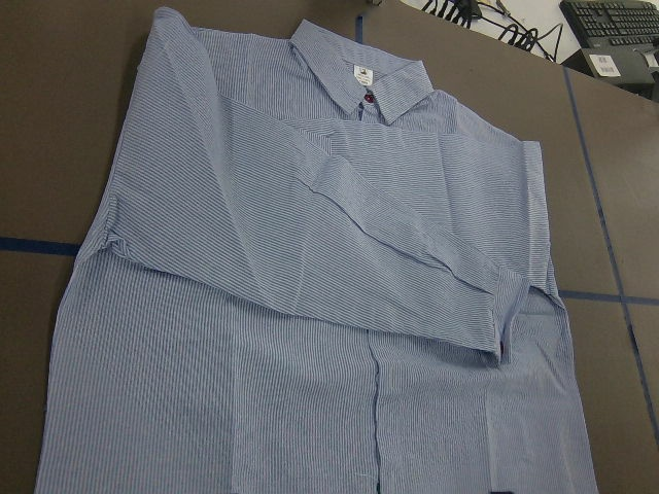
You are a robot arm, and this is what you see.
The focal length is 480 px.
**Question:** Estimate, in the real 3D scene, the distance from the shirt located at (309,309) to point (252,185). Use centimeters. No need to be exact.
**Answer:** around 13 cm

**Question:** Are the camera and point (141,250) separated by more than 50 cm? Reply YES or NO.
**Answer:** NO

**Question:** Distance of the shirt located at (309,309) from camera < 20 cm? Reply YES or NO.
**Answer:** NO

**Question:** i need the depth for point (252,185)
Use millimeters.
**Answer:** around 462 mm

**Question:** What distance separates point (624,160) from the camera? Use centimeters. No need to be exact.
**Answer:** around 79 cm

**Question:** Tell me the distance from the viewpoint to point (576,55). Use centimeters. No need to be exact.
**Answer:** around 95 cm

